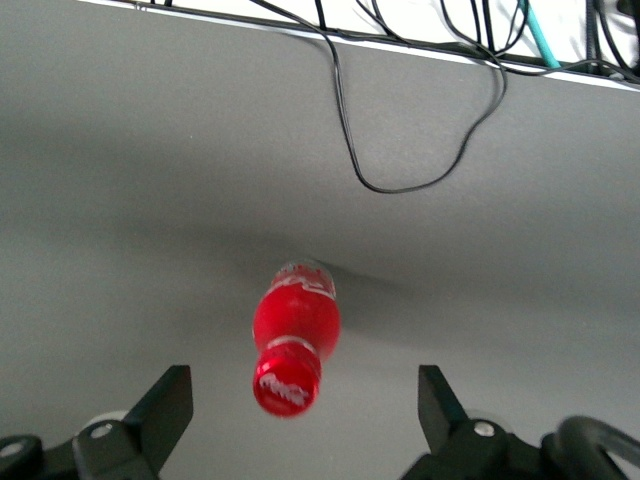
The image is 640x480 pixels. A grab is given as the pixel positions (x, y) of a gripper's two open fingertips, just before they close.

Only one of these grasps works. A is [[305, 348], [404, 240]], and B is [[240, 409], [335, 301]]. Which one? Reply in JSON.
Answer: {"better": "B", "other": "finger_hits_object"}

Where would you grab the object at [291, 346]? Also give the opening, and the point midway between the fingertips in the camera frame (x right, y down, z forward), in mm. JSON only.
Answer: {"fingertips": [[237, 349], [340, 365]], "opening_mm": 50, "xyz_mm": [-17, 57, 186]}

